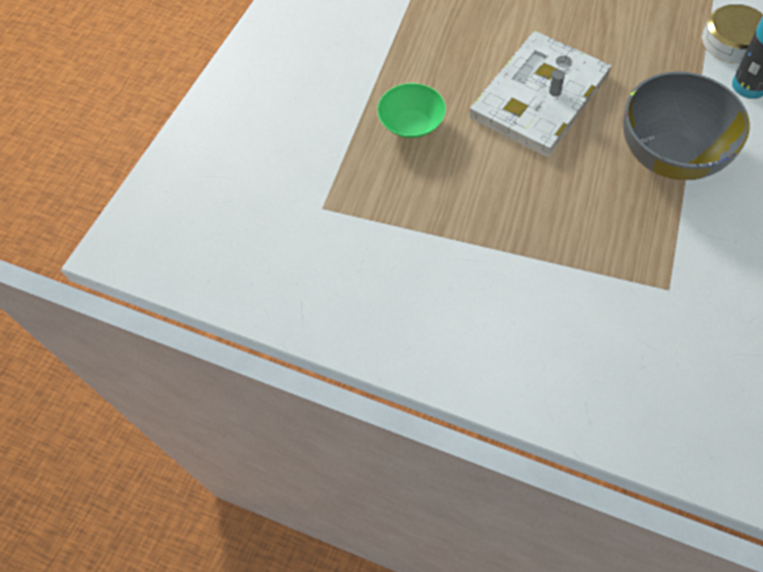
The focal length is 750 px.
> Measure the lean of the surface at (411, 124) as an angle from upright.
~90 degrees.
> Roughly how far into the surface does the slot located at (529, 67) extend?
~8 millimetres.
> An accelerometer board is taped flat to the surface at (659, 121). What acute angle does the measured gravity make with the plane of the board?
~53 degrees.
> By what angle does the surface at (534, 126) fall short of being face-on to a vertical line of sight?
~0 degrees.
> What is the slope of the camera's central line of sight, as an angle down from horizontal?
~61 degrees.
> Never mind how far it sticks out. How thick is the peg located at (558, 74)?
~17 millimetres.
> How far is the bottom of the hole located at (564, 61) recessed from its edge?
~16 millimetres.
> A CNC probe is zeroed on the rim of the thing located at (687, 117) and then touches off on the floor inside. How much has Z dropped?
~65 millimetres.
